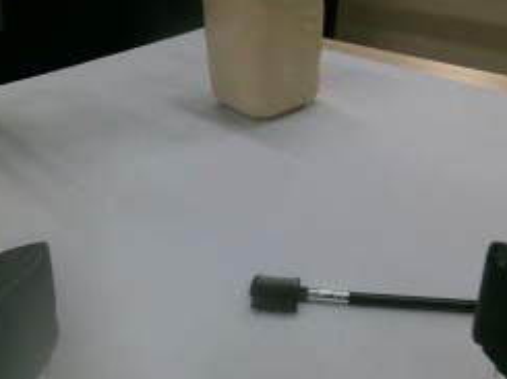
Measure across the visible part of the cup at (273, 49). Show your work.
Actual size: about 9.9 cm
Edges: (207, 49), (321, 49)
Size in pixels = 321 - 207 = 114 px
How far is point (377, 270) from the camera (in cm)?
23.9
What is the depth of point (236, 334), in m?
0.214
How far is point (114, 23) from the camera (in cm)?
87.3
